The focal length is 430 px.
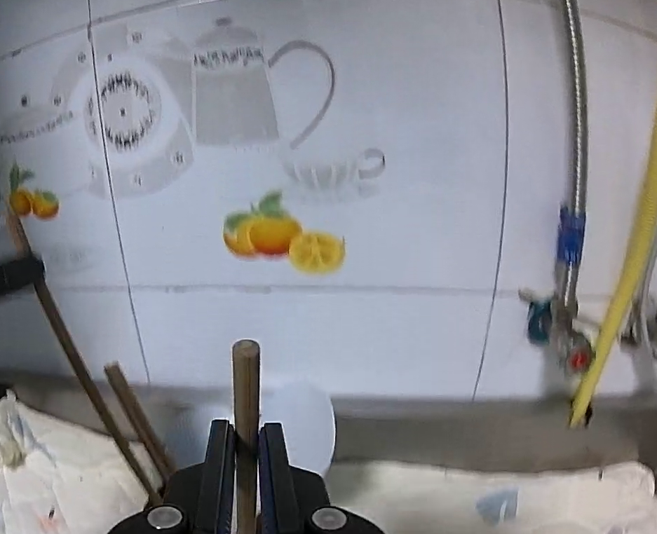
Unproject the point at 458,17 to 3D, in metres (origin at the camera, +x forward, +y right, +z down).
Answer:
(0.282, 0.108, -0.191)

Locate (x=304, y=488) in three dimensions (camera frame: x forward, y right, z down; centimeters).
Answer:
(8.7, -0.4, 4.9)

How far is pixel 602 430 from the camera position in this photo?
37.4cm

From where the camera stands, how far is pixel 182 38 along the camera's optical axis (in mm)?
292

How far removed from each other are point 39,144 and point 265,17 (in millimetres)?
232

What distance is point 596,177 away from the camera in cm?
31.4

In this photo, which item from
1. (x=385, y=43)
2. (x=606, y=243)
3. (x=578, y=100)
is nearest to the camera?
(x=578, y=100)

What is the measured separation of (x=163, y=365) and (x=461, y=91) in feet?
1.211

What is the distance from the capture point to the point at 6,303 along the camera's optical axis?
0.384 m

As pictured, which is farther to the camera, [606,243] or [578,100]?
[606,243]

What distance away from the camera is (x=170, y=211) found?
344mm

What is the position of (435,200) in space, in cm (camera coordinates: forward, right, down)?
(33.2, 8.5, -5.3)

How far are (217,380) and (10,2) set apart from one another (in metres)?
0.437

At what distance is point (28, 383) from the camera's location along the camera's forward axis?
393 millimetres

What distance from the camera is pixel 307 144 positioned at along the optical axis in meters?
0.322

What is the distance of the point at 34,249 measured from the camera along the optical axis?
359mm

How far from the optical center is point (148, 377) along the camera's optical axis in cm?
40.6

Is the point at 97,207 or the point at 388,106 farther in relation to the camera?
the point at 97,207

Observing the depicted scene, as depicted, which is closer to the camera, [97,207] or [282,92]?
[282,92]

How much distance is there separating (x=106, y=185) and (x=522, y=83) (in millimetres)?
357

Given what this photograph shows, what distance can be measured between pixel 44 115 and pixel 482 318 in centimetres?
43.4

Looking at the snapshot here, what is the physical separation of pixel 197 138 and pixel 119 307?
18.3 centimetres

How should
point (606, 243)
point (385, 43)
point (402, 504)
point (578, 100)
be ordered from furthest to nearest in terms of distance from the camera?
point (402, 504)
point (606, 243)
point (385, 43)
point (578, 100)
